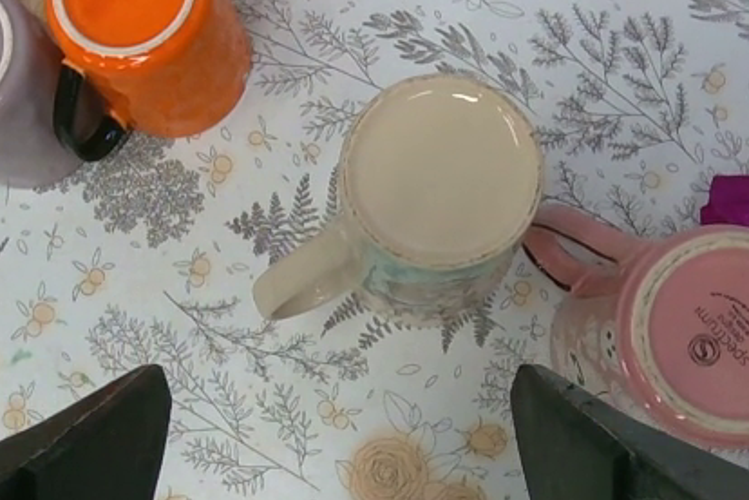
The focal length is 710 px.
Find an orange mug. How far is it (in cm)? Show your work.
Location: (145, 24)
Endpoints: (53, 34), (237, 17)
Apparent span = √((237 - 53)² + (34 - 17)²) = 185 px
Actual span ≈ 9.0 cm
Distance = focal length × actual span / apparent span = 710 × 9.0 / 185 = 34.5 cm
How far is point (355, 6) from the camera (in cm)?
41.3
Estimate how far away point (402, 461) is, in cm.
38.0
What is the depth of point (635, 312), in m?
0.266
